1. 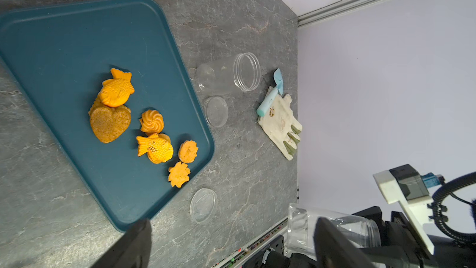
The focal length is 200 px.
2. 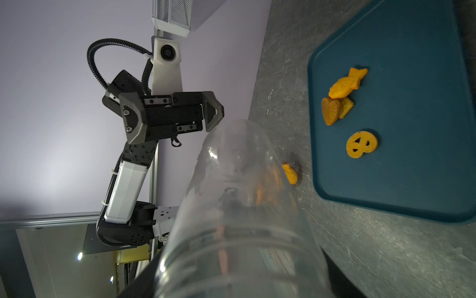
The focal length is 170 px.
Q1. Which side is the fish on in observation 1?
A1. Left.

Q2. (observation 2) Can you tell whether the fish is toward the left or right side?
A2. Right.

